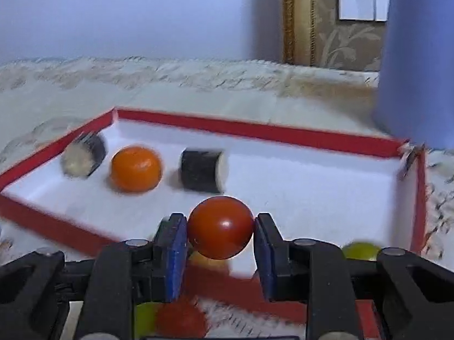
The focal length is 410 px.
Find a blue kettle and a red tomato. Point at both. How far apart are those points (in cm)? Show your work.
Blue kettle: at (437, 46), depth: about 36.6 cm
Red tomato: at (221, 227), depth: about 13.1 cm
Difference across the image: about 24.7 cm
Depth difference = 36.6 - 13.1 = 23.5 cm
Distance = sqrt(difference across the image^2 + depth difference^2) = sqrt(24.7^2 + 23.5^2) = 34.1 cm
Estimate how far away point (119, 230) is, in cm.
29.7
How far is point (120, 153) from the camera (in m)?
0.340
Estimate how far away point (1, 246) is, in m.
0.277
